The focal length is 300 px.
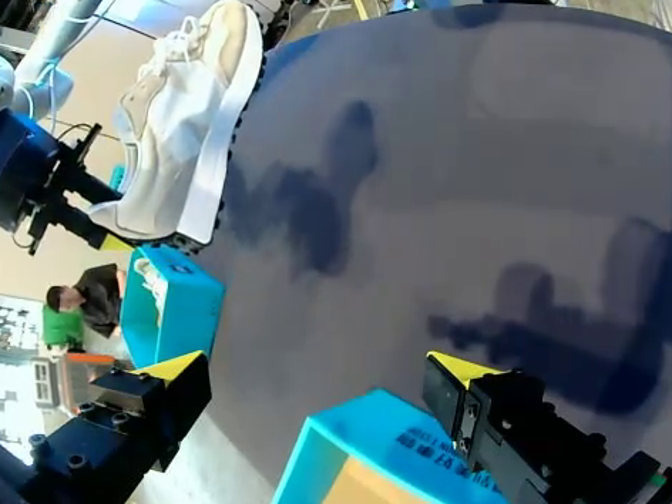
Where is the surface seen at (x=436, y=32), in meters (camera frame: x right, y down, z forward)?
(0.179, -0.373, 0.394)

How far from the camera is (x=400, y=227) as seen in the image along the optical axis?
402 mm

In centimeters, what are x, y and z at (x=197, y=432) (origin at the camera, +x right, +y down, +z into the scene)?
(-37.0, 49.8, 65.2)

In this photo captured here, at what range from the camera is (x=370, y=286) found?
16.39 inches

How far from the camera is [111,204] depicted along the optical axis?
0.661 ft

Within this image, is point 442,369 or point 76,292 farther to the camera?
point 76,292

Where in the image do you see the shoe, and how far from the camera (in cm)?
(185, 131), 21.7 cm

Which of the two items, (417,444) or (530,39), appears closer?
(417,444)

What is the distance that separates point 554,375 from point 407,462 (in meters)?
0.186

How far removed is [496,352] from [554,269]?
0.115 meters

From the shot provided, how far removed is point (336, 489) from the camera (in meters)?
0.377

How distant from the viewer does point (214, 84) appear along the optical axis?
0.219 meters

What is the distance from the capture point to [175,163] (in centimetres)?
21.9

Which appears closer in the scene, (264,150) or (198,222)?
(198,222)

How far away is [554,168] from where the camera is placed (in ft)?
0.918

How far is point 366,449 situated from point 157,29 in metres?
2.522

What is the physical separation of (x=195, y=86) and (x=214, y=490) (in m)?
0.913

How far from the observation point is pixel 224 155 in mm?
248
